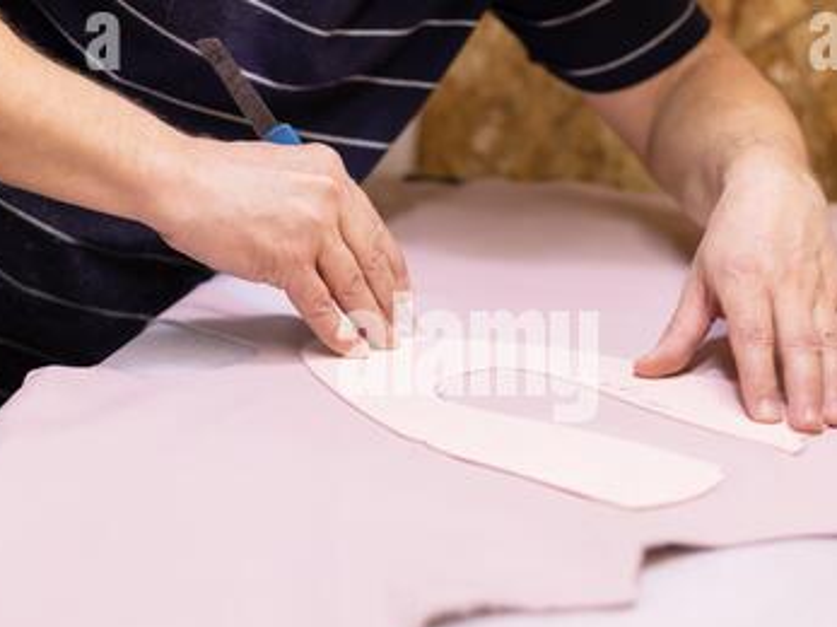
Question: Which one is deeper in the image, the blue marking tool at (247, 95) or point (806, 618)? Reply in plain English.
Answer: The blue marking tool at (247, 95), it's more distant.

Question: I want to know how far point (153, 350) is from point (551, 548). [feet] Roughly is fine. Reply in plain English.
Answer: The distance is about 1 foot.

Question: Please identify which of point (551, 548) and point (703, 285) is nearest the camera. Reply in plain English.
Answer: Point (551, 548) is nearer the lens.

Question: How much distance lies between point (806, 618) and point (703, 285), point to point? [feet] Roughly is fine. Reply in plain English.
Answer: About 1 foot.

